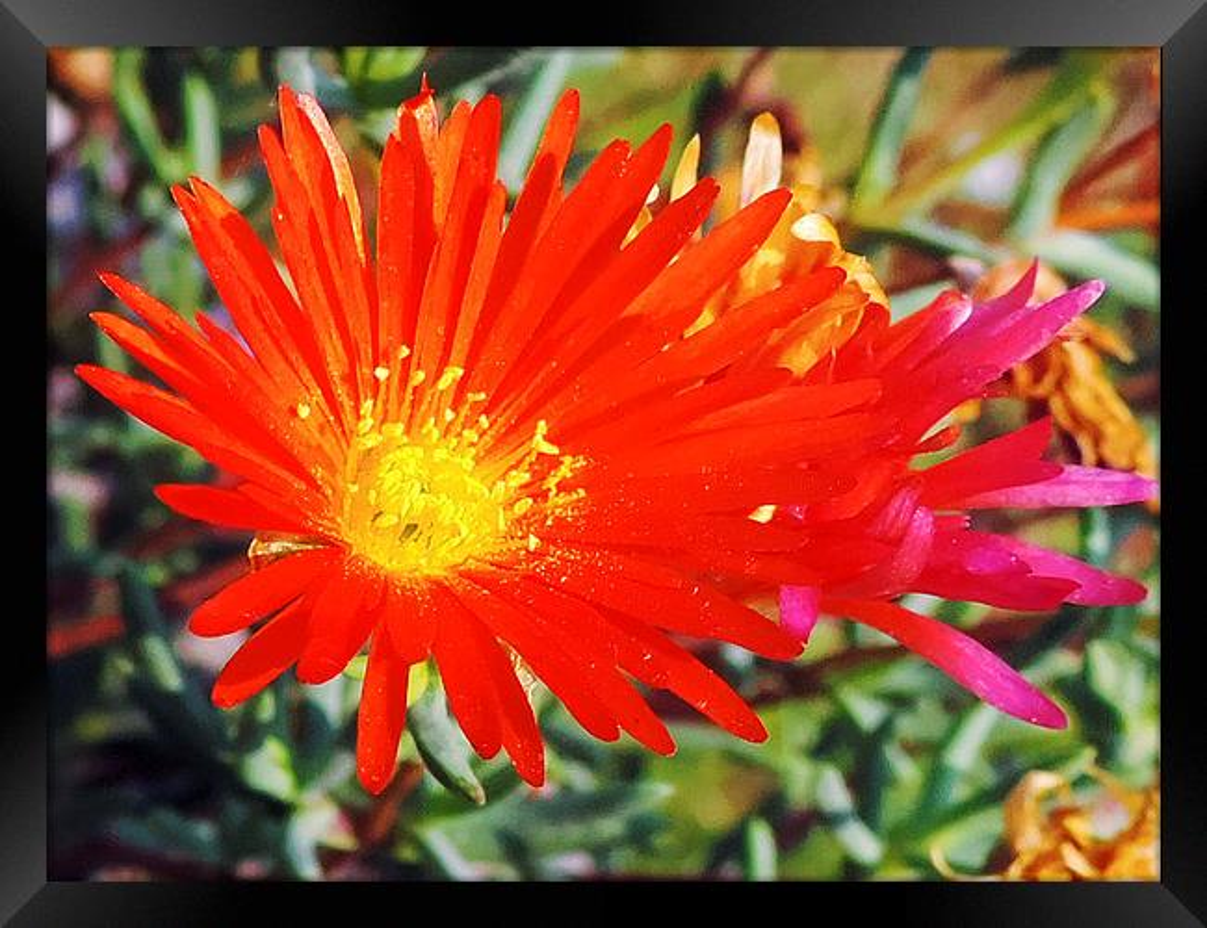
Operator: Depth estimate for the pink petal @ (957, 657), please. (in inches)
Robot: I'd say 5.4 in.
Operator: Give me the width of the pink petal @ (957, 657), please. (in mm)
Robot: Approximately 3 mm.
